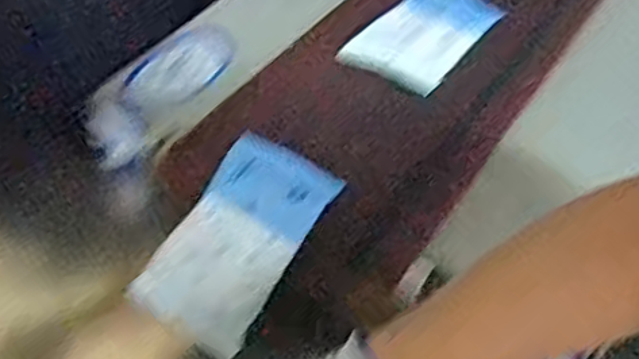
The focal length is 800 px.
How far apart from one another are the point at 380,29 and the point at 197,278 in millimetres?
275

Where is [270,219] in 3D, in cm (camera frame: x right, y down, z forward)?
(-3.1, 2.6, 54.3)

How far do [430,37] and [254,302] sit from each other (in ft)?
0.891

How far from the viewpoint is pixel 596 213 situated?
39.9 centimetres

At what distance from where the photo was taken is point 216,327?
529 mm

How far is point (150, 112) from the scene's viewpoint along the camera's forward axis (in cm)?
64.4

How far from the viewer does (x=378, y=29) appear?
68.1cm

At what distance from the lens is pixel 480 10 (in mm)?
688

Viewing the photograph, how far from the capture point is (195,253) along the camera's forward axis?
21.38 inches

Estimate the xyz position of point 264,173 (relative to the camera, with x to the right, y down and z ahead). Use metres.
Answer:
(-0.037, -0.005, 0.555)

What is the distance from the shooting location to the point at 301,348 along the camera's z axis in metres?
0.517

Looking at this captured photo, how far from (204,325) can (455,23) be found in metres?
0.324

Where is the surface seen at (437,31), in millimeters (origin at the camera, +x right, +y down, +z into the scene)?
(100, -125, 661)

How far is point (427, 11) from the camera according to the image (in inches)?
27.01

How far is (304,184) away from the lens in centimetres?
54.8
